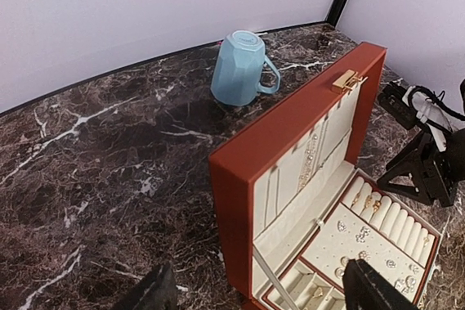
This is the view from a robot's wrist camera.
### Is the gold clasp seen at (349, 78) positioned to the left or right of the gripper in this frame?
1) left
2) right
2

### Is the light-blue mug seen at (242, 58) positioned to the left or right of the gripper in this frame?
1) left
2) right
1

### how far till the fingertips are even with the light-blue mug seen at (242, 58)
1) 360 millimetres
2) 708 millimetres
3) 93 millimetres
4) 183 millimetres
1

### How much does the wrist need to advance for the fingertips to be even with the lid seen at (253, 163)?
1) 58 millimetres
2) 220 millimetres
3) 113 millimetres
1

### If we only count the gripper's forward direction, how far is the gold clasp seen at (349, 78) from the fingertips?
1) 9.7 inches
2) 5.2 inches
2

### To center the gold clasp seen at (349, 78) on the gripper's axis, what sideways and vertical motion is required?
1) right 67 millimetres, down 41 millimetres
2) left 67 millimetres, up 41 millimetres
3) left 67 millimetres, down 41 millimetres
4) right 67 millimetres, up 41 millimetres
4

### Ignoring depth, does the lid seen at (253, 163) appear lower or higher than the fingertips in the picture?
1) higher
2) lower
1

